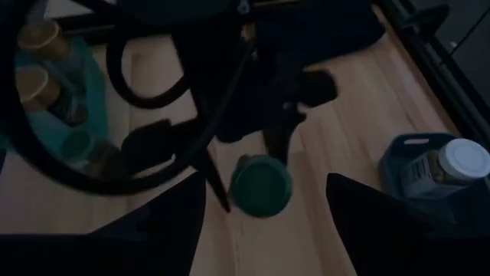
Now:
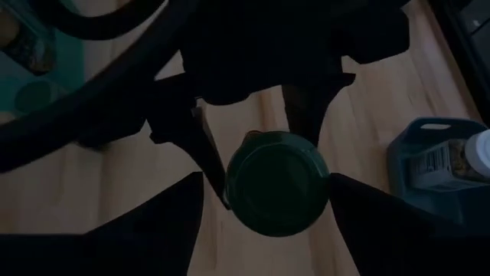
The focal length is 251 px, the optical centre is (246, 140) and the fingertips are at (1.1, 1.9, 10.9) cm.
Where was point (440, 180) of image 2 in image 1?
[426, 187]
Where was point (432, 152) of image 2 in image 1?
[416, 163]
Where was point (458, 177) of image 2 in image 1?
[438, 183]
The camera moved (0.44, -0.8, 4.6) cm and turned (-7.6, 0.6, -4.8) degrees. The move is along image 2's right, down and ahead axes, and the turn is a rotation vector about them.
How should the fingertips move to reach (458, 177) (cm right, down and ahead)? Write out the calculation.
Match in image 1: (438, 183)
Lens distortion: small
With the camera's turn undone = (438, 183) rotated by (7.6, -0.6, 4.8) degrees = (428, 164)
Shift in x = 428 − 458 = -30 px
Pixels from centre = 428 − 246 = 182 px
Depth = (focal length × move right − pixels from centre × move ahead) / shift = (251 × 0.44 − 182 × 4.6) / (-30) = (110.44 − 837.2) / (-30) = -726.76 / (-30) = 24.2 cm
Right of the camera ≈ 20.7 cm
Down from the camera ≈ 3.7 cm
Offset = (right, down, depth) − fingertips = (20.7, 3.7, 24.2) − (1.1, 1.9, 10.9) = (19.6, 1.8, 13.3) cm
Between the fingers? no
